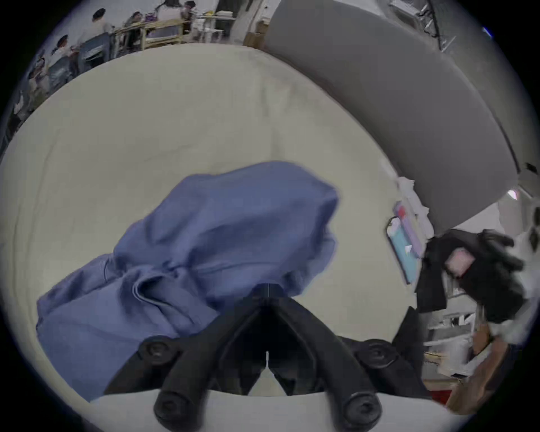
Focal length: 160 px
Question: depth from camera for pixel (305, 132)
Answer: 0.309 meters

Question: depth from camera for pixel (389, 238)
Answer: 0.285 meters

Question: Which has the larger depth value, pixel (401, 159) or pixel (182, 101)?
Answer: pixel (401, 159)

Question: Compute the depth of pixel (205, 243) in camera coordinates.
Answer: 0.134 meters

